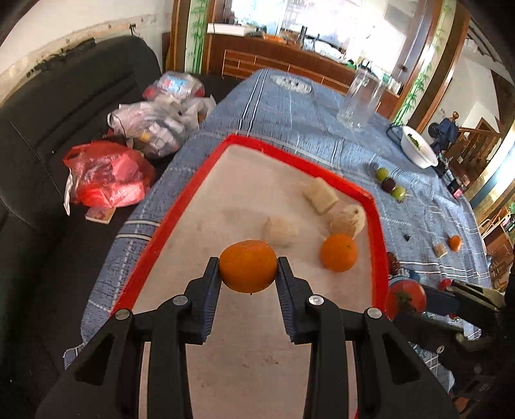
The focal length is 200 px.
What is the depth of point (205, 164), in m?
0.179
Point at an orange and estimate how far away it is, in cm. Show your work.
Position in the image: (247, 264)
Opposite edges: (219, 266), (277, 266)
Apparent size = 277 - 219 = 58 px
Real size ~ 3.2 cm
Depth = focal length * real size / apparent size = 200 * 3.2 / 58 = 11.0 cm
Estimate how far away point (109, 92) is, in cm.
58.6
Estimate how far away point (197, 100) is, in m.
0.749
